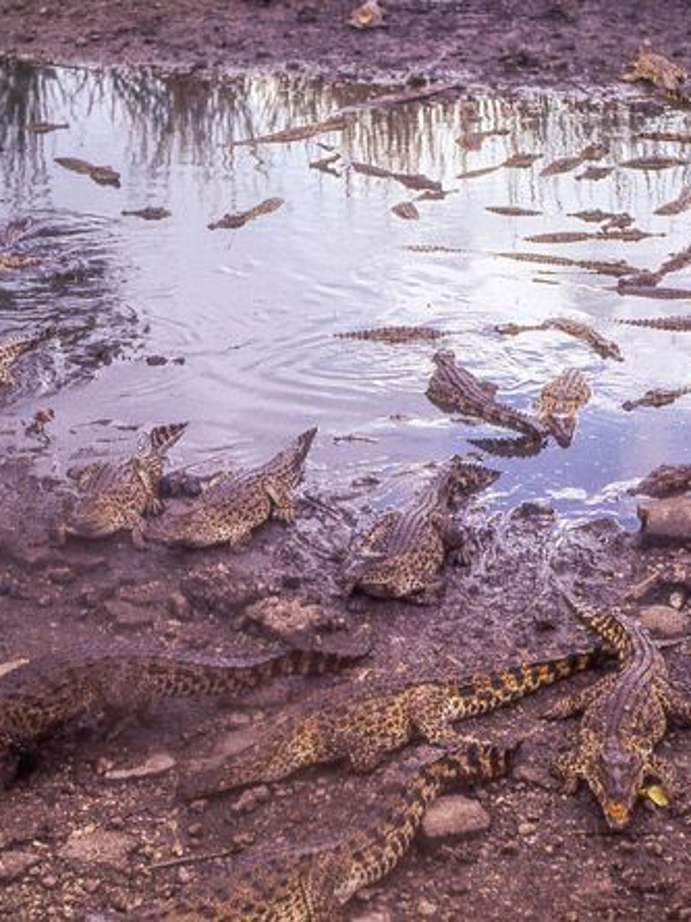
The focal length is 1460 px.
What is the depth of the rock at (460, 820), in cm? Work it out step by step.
Endpoints: (420, 829), (490, 816)
True span ≈ 22.2 cm
Apparent span = √((490 - 420)² + (829 - 816)²) = 71 px
Depth = focal length · true span / apparent span = 1460 · 22.2 / 71 = 456.5 cm
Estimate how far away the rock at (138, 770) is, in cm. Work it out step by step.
Endpoints: (106, 780), (173, 756)
True span ≈ 23.9 cm
Apparent span = √((173 - 106)² + (780 - 756)²) = 71 px
Depth = focal length · true span / apparent span = 1460 · 23.9 / 71 = 491.5 cm
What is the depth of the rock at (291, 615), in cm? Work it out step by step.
Endpoints: (244, 611), (329, 621)
True span ≈ 33.2 cm
Apparent span = √((329 - 244)² + (621 - 611)²) = 86 px
Depth = focal length · true span / apparent span = 1460 · 33.2 / 86 = 563.6 cm
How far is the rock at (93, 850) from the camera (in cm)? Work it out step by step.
Endpoints: (63, 842), (133, 852)
True span ≈ 21.4 cm
Apparent span = √((133 - 63)² + (852 - 842)²) = 71 px
Depth = focal length · true span / apparent span = 1460 · 21.4 / 71 = 440.1 cm
